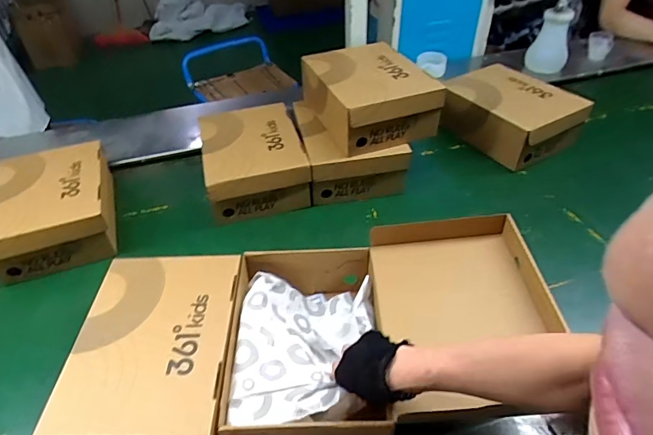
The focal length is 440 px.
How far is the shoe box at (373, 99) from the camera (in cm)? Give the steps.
Opposite edges: (303, 99), (445, 99)
Real span ≈ 31.7 cm
Span in the image = 445 - 303 = 142 px
Depth = focal length × real span / span in the image = 440 × 31.7 / 142 = 98.2 cm
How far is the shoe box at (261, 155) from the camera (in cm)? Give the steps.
Opposite edges: (245, 108), (264, 216)
Real span ≈ 25.0 cm
Span in the image = √((264 - 245)² + (216 - 108)²) = 110 px
Depth = focal length × real span / span in the image = 440 × 25.0 / 110 = 100.0 cm
